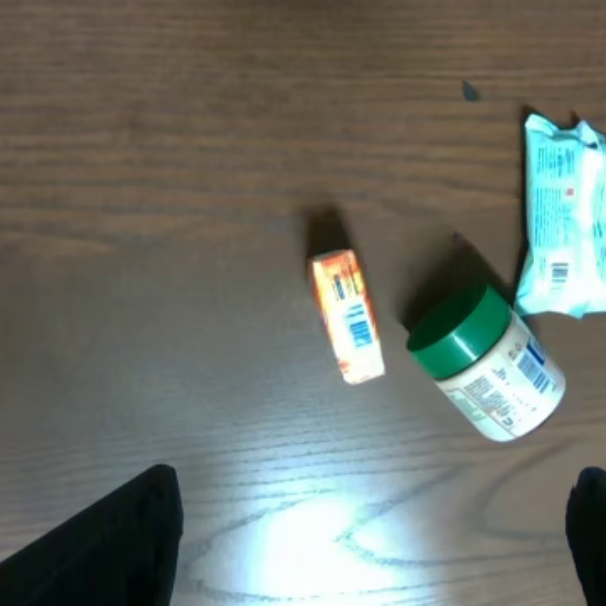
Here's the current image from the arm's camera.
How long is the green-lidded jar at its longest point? 9.2 cm.
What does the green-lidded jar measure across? 6.2 cm.
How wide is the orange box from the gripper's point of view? 2.7 cm.
